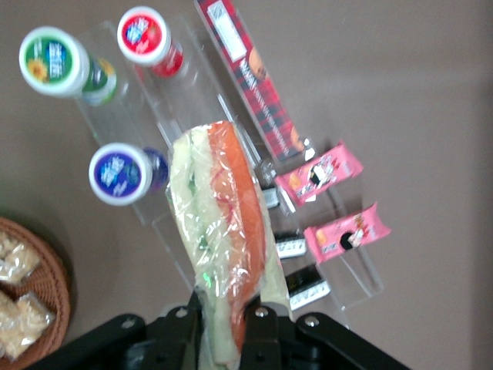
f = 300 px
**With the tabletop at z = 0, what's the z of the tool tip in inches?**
14.0 inches.

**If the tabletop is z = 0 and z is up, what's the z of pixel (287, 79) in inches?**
0.0 inches.

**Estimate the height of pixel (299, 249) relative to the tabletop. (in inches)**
5.6 inches.

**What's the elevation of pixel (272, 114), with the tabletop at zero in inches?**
4.4 inches.

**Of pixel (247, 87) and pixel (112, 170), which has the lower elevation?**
Pixel (247, 87).

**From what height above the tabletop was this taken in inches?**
19.9 inches.

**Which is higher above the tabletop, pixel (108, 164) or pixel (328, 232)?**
Pixel (108, 164).

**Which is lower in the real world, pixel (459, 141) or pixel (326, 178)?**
Pixel (459, 141).

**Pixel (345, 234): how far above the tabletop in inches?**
2.6 inches.

